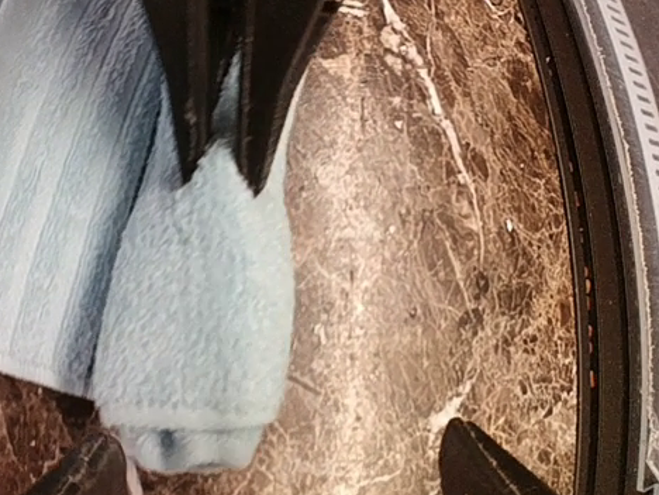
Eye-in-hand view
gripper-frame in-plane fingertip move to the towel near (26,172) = Left: 0.085 meters, up: 0.036 meters.
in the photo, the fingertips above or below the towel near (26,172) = Below.
